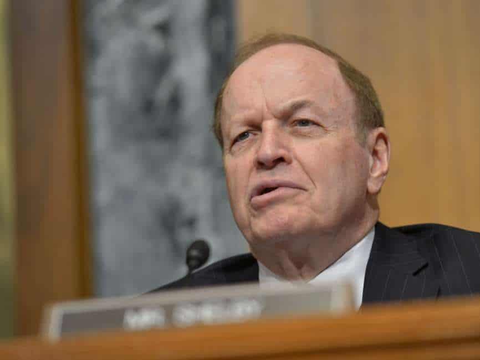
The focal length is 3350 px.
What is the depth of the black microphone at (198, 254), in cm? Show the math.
Opposite edges: (197, 239), (197, 269)
True size parallel to the image plane ~ 3.0 cm
Apparent size = 269 - 239 = 30 px
Depth = focal length * true size / apparent size = 3350 * 3.0 / 30 = 335.0 cm
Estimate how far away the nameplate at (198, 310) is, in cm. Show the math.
Opposite edges: (43, 322), (353, 293)
True size parallel to the image plane ~ 26.9 cm
Apparent size = sqrt((353 - 43)**2 + (322 - 293)**2) = 311 px
Depth = focal length * true size / apparent size = 3350 * 26.9 / 311 = 289.8 cm
